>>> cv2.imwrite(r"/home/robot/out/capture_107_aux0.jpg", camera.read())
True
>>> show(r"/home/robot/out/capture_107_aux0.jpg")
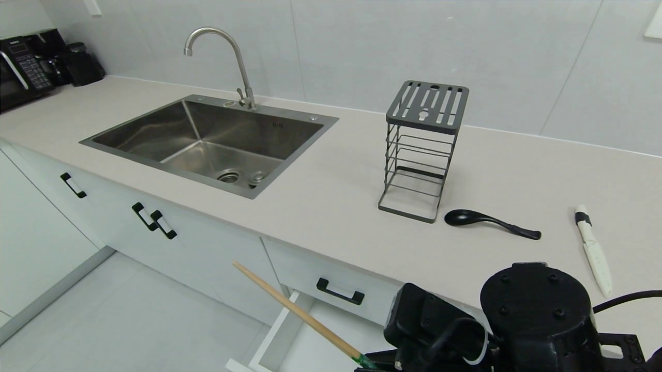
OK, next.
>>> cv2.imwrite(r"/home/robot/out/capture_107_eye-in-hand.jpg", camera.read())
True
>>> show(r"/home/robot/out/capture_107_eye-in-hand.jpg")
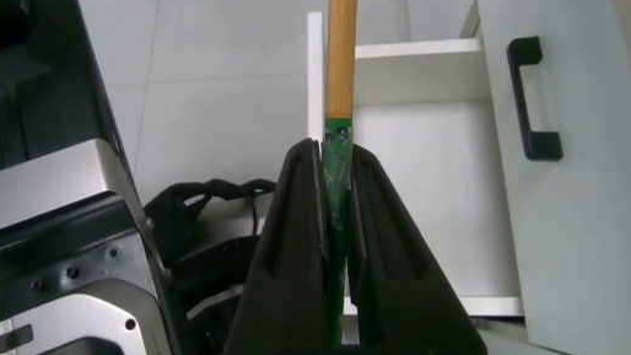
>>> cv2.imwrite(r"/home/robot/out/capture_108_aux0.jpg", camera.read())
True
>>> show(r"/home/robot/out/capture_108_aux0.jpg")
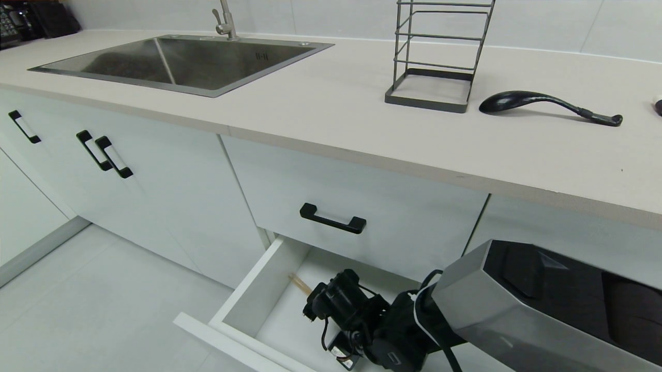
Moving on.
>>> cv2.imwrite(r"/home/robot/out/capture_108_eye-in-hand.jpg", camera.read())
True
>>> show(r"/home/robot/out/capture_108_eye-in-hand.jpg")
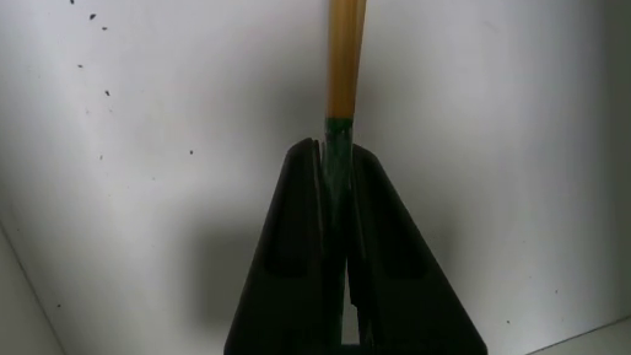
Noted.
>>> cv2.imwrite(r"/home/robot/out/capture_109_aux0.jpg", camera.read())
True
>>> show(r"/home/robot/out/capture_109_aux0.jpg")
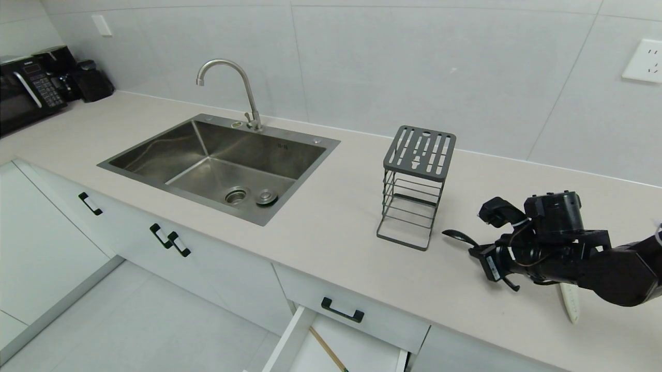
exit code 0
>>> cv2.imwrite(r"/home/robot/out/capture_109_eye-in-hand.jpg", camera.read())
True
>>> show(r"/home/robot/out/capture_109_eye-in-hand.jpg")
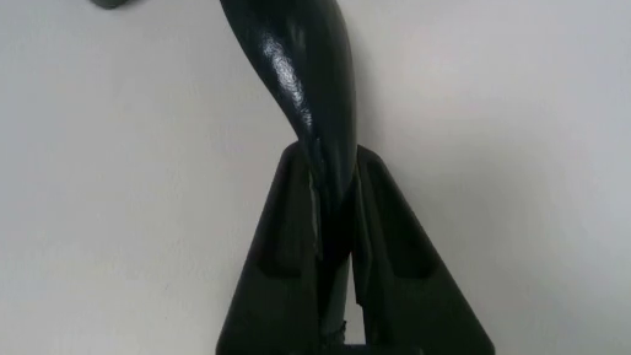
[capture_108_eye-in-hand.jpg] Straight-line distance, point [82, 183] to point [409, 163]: four inches.
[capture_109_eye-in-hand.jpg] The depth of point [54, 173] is six inches.
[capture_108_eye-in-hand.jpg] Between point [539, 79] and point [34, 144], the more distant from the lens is point [539, 79].
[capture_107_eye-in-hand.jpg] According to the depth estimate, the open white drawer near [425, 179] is twenty-three inches from the camera.
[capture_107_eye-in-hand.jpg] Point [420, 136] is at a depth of twenty-three inches.
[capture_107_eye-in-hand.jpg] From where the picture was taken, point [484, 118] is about twenty-four inches away.
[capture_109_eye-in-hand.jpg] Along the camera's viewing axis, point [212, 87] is six inches out.
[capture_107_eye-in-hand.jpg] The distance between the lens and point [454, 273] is twenty-one inches.
